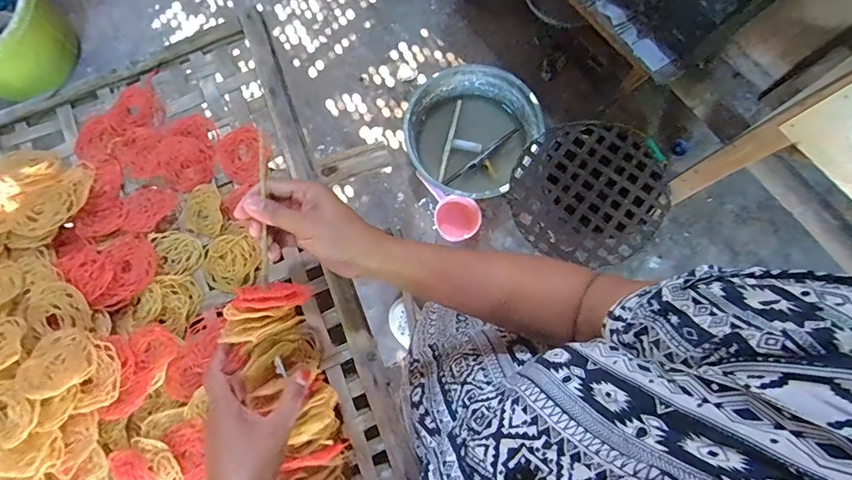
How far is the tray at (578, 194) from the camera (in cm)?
117.5
